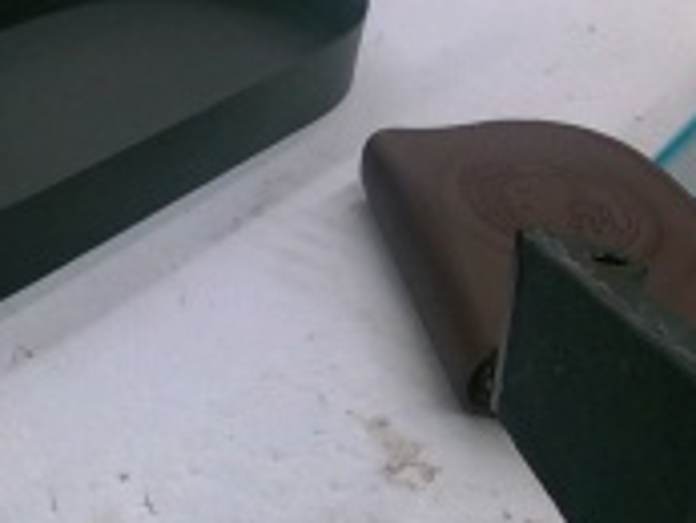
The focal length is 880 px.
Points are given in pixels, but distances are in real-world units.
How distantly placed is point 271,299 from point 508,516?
85 mm

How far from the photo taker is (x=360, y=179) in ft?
0.939

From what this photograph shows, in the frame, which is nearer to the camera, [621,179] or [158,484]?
[158,484]

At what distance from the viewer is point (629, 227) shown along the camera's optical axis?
25.7cm

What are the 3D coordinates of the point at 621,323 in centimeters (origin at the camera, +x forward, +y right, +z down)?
(9.0, 2.5, 0.6)

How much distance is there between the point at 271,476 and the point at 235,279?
0.228ft

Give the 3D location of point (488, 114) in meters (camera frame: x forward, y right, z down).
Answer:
(0.357, 0.052, -0.057)

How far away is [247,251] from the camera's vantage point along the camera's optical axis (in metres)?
0.262

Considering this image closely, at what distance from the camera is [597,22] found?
45.0 cm

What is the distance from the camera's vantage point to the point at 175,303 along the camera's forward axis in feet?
0.781

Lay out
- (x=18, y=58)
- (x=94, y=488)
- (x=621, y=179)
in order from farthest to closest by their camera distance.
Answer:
(x=18, y=58), (x=621, y=179), (x=94, y=488)

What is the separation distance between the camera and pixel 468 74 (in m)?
0.382

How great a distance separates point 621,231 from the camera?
0.255 metres

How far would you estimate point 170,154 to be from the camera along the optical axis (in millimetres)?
260

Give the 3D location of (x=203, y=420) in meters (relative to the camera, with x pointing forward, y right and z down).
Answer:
(0.208, -0.035, 0.038)

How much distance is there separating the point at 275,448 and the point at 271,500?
0.015m

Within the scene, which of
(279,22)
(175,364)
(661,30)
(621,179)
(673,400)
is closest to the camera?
(673,400)

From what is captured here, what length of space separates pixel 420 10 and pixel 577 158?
17.6cm

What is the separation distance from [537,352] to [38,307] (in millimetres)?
160

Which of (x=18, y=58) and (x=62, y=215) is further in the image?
(x=18, y=58)

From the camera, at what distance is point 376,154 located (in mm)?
276

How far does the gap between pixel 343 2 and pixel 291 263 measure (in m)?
0.155

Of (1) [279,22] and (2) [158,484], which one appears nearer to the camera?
(2) [158,484]
